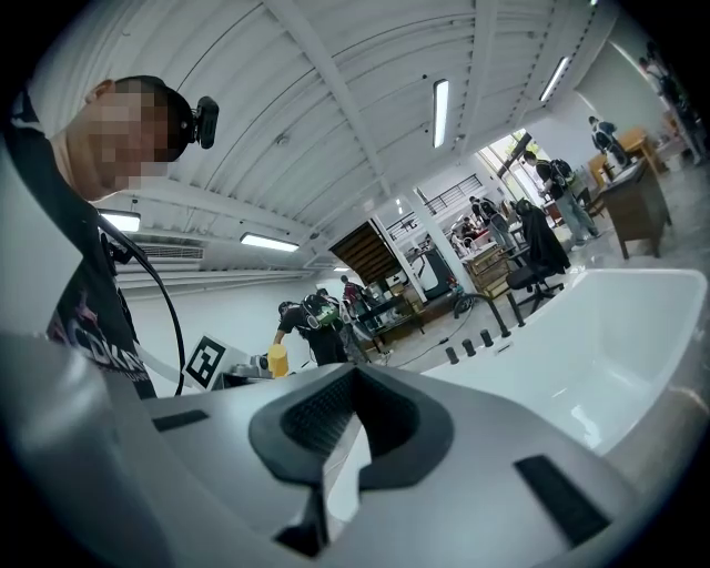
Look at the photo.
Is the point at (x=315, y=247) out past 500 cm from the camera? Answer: no
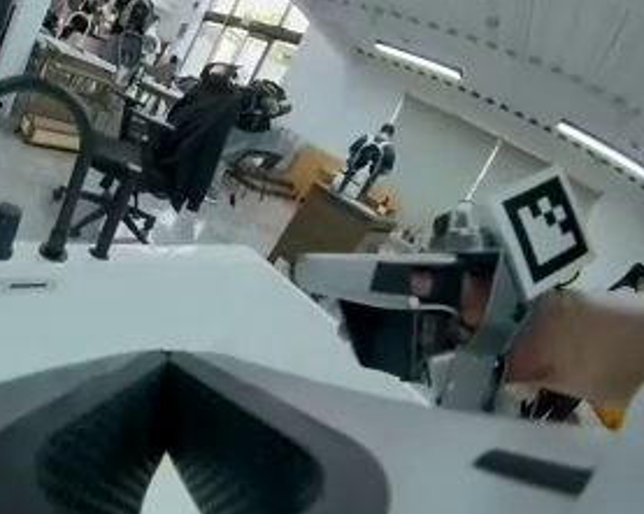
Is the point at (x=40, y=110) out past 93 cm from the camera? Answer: yes
